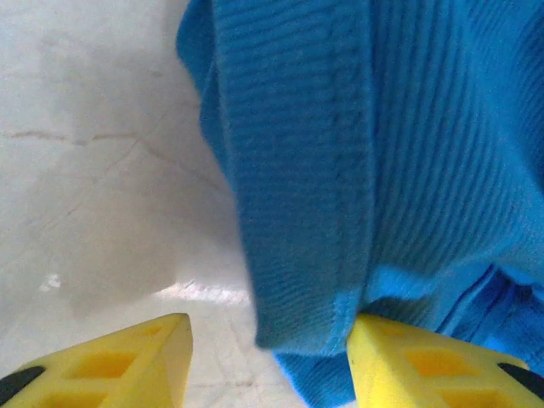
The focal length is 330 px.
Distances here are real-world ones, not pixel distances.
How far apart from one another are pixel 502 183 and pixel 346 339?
5.5 cm

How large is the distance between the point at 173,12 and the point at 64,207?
5.9cm

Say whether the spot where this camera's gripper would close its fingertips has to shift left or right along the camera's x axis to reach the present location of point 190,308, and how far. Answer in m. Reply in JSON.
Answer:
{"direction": "left", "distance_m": 0.026}

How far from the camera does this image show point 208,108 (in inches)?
3.37

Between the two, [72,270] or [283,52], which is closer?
[283,52]

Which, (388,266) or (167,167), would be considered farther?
(167,167)

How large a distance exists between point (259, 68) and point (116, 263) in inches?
2.75

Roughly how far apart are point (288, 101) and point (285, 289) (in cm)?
4.2

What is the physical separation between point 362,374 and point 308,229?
0.134 ft

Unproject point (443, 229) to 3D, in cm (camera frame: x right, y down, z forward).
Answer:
(3.7, 0.5, 7.0)

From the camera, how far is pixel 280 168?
69mm

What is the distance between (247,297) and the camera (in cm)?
11.9

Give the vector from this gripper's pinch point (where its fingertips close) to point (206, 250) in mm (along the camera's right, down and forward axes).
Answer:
(-20, -21, 15)

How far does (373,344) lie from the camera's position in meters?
0.07

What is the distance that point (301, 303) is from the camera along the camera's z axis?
0.08 meters

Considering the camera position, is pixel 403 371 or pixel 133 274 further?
pixel 133 274

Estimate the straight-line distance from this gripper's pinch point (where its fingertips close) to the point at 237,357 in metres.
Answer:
0.04

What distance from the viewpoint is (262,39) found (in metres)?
0.06

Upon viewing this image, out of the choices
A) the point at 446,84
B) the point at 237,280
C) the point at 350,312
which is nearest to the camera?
the point at 446,84

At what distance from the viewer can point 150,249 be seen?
10.1cm

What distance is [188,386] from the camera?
0.12m

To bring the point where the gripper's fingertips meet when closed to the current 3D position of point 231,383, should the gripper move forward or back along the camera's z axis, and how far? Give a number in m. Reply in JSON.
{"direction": "forward", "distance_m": 0.034}

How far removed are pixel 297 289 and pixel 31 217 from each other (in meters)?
0.07

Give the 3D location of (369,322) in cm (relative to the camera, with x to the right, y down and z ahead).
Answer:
(2.5, 2.9, 8.2)

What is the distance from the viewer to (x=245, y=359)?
0.13 metres

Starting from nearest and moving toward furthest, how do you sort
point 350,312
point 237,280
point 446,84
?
point 446,84
point 350,312
point 237,280

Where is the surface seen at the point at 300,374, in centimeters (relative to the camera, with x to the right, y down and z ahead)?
(1.2, 6.3, 12.3)
